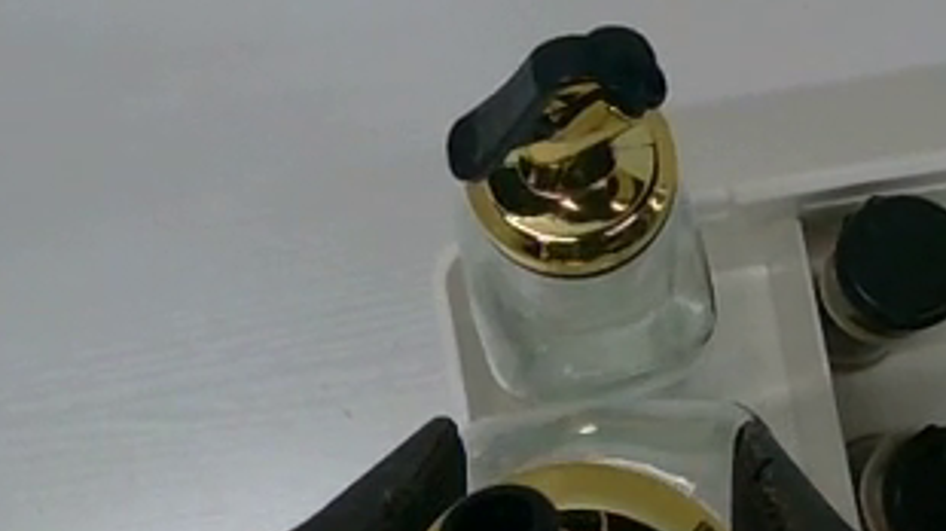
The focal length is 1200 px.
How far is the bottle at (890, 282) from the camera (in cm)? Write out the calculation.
Real span: about 3.9 cm
Edges: (850, 214), (918, 330)
Apparent span = sqrt((918 - 850)^2 + (330 - 214)^2) = 134 px
Distance = focal length * real span / apparent span = 1200 * 3.9 / 134 = 34.9 cm
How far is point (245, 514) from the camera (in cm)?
44.1
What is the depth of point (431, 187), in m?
0.464
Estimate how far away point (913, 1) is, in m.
0.483
